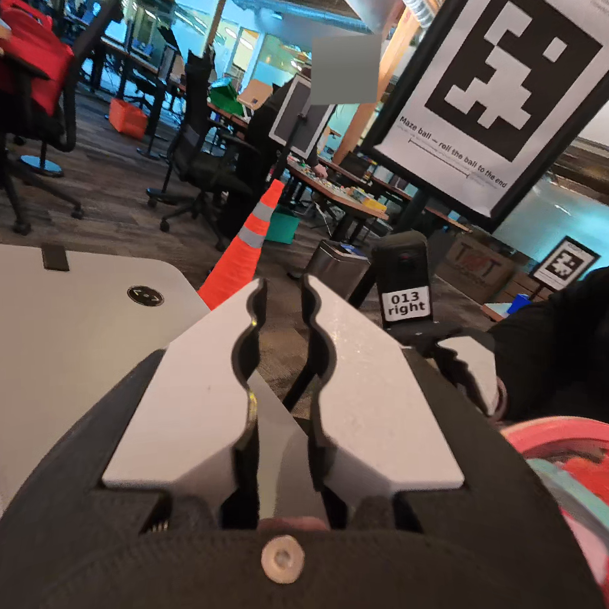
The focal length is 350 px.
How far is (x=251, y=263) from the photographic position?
1.57 metres

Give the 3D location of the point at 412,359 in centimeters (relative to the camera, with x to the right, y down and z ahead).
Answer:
(2.8, 1.5, 9.2)

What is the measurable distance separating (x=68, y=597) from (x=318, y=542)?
0.03 m

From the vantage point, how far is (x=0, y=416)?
182mm

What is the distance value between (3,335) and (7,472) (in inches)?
4.14

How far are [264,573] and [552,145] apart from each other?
637mm

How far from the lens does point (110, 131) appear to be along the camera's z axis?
3.79 m

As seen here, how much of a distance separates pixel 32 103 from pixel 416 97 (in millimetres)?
1537

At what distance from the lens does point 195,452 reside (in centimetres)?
6.6

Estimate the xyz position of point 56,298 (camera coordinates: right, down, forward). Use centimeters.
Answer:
(-20.6, -0.4, 27.9)

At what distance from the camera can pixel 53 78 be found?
132.9 centimetres

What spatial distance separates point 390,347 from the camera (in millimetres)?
96

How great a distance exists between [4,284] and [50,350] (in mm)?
82

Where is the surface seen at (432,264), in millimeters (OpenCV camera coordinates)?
(1427, -432, 4056)

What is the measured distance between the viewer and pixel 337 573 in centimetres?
4.7

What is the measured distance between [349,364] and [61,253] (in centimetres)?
34.9

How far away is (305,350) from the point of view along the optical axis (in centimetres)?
184.1

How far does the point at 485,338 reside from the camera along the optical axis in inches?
9.95
